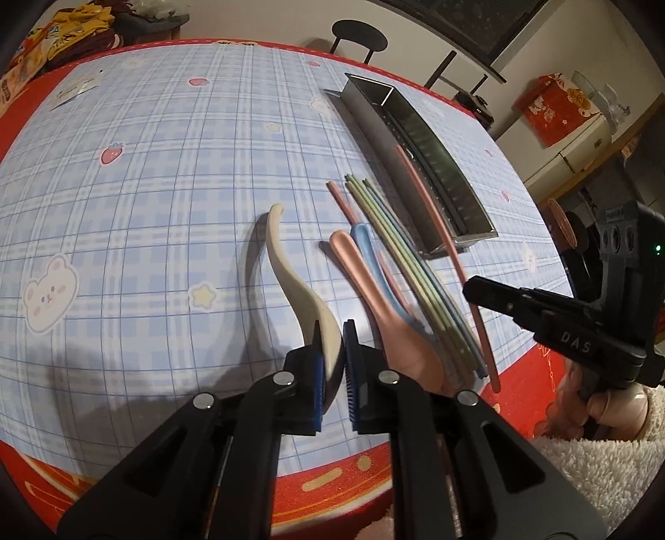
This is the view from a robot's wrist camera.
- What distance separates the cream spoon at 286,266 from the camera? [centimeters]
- Around 14.3 centimeters
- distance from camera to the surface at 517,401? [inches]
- Around 8.4 inches
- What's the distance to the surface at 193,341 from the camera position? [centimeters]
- Around 13.6 centimeters
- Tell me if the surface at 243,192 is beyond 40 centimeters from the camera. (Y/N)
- N
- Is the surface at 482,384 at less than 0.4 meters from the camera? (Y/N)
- Y
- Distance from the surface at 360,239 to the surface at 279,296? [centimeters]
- Around 7.9 centimeters
